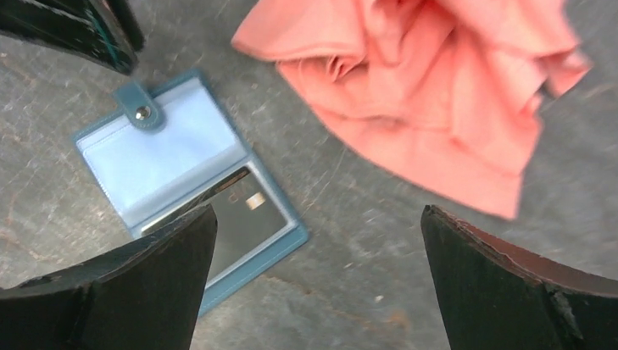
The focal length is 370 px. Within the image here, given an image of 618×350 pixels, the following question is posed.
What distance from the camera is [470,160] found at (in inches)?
11.57

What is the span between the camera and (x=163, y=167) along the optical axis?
260 mm

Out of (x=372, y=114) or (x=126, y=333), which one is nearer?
(x=126, y=333)

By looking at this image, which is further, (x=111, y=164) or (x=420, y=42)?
(x=420, y=42)

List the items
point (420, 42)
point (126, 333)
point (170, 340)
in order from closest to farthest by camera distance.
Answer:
point (126, 333) < point (170, 340) < point (420, 42)

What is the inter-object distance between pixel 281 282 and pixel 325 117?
129 mm

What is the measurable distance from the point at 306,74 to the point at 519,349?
24.4cm

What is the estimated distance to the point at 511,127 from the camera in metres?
0.29

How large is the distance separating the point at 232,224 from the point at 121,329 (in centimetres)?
17.9

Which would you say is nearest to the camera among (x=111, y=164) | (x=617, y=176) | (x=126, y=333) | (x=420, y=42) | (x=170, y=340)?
(x=126, y=333)

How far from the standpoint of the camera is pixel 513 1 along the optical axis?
271 millimetres

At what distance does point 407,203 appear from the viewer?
0.29 m

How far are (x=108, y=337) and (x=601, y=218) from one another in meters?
0.37

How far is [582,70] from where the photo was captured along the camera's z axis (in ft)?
0.97

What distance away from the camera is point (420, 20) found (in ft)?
0.94

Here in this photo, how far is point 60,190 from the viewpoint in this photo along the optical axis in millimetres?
262

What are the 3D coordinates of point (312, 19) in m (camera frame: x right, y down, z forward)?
(0.003, -0.113, 0.263)

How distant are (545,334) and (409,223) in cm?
21.9

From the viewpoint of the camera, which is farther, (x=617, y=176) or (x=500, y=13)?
(x=617, y=176)

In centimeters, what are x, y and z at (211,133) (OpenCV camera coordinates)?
(-7.0, -3.0, 26.8)

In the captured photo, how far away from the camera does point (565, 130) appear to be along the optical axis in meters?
0.31

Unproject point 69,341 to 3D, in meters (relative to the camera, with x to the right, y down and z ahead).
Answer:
(-0.042, 0.029, 0.065)

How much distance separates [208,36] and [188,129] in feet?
0.27
